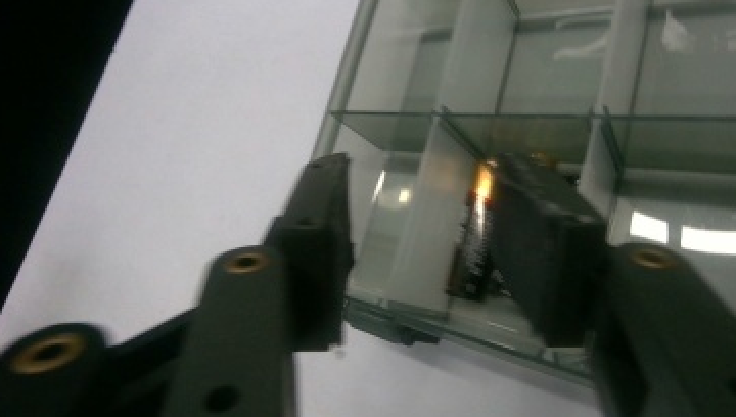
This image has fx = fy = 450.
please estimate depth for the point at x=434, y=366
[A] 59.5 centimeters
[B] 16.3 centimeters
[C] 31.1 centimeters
[B]

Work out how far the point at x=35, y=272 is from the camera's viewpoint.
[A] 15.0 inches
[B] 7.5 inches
[A]

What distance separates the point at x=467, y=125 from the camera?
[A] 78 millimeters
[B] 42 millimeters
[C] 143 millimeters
[C]

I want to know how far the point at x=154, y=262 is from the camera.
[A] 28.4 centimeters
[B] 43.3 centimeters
[A]

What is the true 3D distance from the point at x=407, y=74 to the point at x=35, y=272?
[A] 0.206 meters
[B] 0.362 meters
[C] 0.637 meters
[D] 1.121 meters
[B]

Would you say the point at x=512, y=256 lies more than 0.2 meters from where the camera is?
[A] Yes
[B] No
[B]

